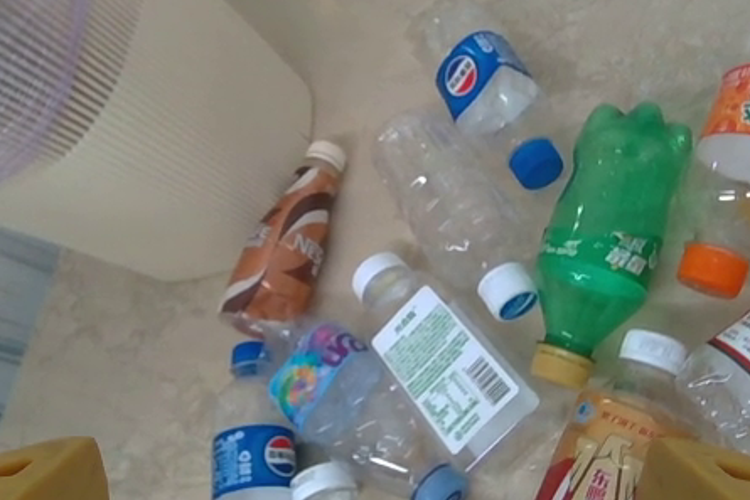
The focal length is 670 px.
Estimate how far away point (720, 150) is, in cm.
33.5
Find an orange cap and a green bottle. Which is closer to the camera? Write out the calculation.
Orange cap: at (710, 268), depth ≈ 32.1 cm
Green bottle: at (631, 157), depth ≈ 36.0 cm
Depths: 32.1 < 36.0
Answer: orange cap
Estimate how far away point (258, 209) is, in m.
0.531
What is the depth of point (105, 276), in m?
0.704
